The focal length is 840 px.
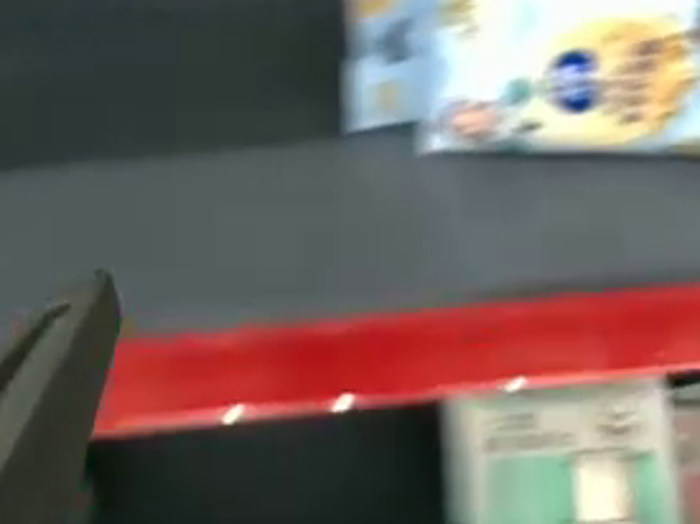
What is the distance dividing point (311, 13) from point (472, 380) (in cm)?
33.3

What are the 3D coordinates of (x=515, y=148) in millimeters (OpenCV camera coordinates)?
(88, -59, 451)

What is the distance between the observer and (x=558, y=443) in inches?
26.87

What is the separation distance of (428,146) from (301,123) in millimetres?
81

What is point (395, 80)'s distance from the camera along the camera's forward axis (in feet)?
1.507

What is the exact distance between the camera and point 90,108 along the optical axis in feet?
1.714

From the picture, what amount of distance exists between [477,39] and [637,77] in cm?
8.0

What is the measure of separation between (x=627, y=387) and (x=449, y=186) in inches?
13.75

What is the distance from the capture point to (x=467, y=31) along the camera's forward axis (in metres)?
0.407

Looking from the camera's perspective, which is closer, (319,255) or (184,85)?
(319,255)

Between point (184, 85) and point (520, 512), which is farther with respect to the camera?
point (520, 512)

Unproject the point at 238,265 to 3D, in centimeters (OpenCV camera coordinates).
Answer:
(-5.1, 0.3, 39.1)

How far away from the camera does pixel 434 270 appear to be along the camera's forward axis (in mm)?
379

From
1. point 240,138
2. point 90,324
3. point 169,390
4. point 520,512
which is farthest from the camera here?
point 520,512

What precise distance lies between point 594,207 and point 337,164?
0.448 ft

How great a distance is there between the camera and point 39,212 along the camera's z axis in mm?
436

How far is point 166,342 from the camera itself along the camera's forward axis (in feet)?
1.170

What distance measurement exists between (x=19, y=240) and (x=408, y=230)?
0.189m

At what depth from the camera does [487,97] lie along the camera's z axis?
0.427 m

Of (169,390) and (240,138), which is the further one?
(240,138)

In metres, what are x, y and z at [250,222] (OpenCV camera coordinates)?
(-0.048, -0.019, 0.420)

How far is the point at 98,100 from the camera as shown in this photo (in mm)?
531

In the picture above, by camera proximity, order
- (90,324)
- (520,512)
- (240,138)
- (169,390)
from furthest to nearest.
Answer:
(520,512)
(240,138)
(169,390)
(90,324)
